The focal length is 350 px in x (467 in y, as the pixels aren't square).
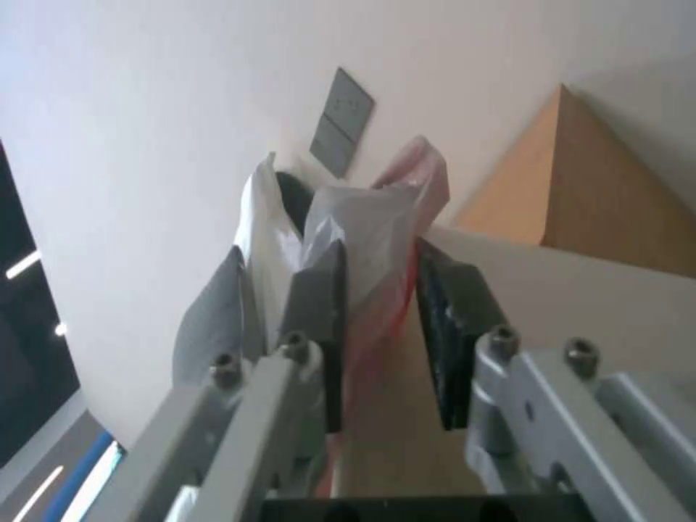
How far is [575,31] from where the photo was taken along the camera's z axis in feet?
1.651

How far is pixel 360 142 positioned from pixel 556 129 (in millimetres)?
398

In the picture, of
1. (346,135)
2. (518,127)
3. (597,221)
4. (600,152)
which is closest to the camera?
(597,221)

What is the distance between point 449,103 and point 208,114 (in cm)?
60.3

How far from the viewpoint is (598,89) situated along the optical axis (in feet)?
1.705

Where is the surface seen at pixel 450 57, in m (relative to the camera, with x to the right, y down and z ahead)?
(0.176, -0.260, 0.598)

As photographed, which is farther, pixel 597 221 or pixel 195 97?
pixel 195 97

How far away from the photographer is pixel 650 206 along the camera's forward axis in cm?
46.8

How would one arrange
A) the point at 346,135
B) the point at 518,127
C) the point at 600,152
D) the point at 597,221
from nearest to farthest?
the point at 597,221 < the point at 600,152 < the point at 518,127 < the point at 346,135

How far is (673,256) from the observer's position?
430 millimetres

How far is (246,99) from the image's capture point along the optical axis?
0.828m

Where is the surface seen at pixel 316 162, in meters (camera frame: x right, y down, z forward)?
(-0.074, -0.173, 0.826)

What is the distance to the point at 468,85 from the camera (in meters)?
0.603

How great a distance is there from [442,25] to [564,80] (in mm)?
201

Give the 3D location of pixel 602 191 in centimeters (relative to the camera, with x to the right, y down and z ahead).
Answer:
(30.6, -6.2, 41.7)

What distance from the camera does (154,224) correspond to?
1224 millimetres

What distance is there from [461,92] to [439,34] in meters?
0.083

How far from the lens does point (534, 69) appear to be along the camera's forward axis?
547mm

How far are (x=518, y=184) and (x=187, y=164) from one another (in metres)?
0.890

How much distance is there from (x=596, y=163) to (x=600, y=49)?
15.0 centimetres

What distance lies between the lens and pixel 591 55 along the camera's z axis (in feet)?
1.658

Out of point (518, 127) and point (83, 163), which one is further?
point (83, 163)

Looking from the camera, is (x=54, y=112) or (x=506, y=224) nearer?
(x=506, y=224)
